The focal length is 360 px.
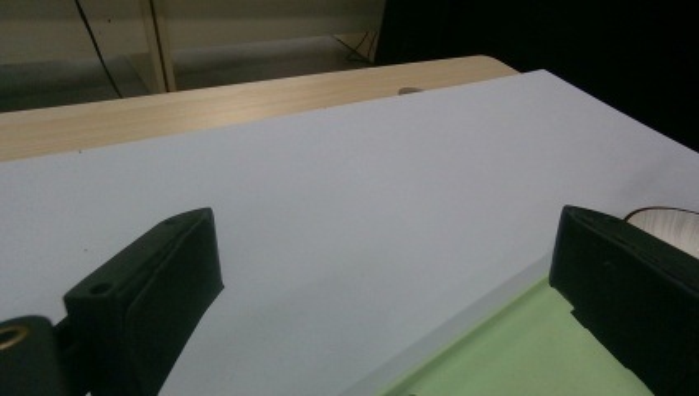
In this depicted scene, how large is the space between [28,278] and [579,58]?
4.129 feet

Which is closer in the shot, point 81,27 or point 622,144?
point 622,144

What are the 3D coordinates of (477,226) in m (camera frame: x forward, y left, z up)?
(0.270, -0.096, -0.022)

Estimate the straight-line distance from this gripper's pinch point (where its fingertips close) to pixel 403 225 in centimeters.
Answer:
14.5

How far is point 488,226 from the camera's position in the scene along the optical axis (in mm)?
272

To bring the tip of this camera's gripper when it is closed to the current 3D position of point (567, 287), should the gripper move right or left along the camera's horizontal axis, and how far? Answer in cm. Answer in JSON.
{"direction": "right", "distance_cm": 4.4}

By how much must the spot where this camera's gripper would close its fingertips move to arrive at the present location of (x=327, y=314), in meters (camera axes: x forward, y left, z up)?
(0.083, 0.022, -0.056)

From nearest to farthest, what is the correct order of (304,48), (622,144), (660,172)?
(660,172), (622,144), (304,48)

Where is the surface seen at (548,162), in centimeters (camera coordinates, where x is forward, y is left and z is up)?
(35.6, -19.8, 3.6)

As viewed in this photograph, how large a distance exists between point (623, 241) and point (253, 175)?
0.225m

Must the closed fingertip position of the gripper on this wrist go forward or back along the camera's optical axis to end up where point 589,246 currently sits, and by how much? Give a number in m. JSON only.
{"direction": "back", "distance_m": 0.033}

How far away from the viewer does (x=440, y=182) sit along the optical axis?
11.79 inches

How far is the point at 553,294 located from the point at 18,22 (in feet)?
4.778

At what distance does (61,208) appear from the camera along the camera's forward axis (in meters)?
0.212

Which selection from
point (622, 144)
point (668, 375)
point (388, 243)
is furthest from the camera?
point (622, 144)

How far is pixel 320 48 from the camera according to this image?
2014mm

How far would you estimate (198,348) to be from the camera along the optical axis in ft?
0.562

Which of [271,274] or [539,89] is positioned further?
[539,89]

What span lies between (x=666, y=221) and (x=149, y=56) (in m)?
1.489

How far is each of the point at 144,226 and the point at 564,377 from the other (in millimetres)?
253

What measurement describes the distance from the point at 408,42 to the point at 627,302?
4.751 ft

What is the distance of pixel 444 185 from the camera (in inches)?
11.69

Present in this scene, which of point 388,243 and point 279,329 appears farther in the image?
point 388,243

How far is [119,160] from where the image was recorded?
24.8cm

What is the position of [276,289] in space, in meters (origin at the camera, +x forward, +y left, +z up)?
(0.201, 0.042, -0.051)

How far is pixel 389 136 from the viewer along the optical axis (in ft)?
1.095

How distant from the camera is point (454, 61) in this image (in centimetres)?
55.9
